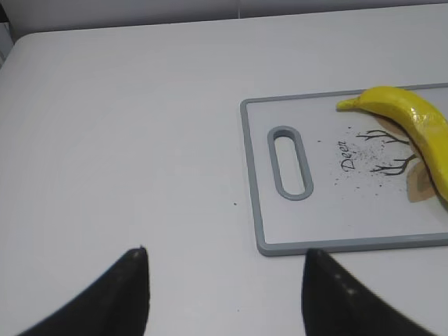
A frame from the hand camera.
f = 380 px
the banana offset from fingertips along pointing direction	31.1cm
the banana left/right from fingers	22.0cm to the right
